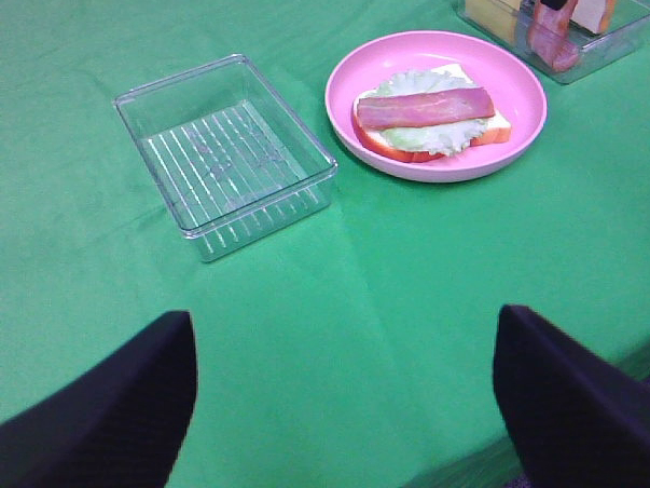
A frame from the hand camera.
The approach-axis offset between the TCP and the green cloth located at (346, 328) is 23.3 cm.
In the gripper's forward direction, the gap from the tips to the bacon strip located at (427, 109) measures 39.5 cm.
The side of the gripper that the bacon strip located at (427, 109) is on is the right.
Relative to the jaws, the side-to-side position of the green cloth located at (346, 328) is 0.6 cm right.
